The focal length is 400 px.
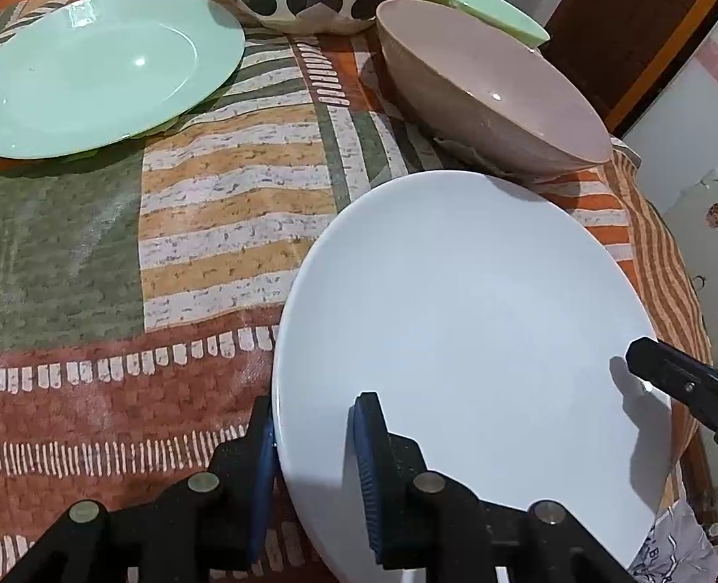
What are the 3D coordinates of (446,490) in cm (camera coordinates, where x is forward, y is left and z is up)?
(7.4, -1.9, -4.1)

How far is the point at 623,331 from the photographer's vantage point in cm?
17.9

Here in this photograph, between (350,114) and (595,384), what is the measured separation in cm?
18.1

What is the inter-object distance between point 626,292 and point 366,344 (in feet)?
0.500

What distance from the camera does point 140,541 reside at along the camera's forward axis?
5.8 cm

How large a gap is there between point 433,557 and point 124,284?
0.448 ft

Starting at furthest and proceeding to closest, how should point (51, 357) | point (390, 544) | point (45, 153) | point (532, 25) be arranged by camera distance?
1. point (532, 25)
2. point (45, 153)
3. point (51, 357)
4. point (390, 544)

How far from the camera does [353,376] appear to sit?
12.8 centimetres

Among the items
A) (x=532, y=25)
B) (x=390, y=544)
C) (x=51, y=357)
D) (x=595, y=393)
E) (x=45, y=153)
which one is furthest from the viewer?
(x=532, y=25)

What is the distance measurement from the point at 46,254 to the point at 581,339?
24.9 centimetres

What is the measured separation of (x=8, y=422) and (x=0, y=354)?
27mm

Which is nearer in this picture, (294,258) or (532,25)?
(294,258)

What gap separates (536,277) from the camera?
18.3 centimetres

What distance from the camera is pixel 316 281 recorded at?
0.429 feet

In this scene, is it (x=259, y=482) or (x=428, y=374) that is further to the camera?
(x=428, y=374)

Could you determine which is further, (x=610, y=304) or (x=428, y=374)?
(x=610, y=304)

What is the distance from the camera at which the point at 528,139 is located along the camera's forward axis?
0.158 meters

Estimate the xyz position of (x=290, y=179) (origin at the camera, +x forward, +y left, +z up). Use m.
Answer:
(0.164, 0.029, 0.048)

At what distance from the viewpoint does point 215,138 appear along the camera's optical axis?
0.550ft

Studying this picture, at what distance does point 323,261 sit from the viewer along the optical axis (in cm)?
13.5

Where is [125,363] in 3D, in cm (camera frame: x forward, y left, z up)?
(12.3, 8.2, -2.5)

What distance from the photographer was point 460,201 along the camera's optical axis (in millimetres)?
172

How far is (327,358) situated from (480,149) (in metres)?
0.128
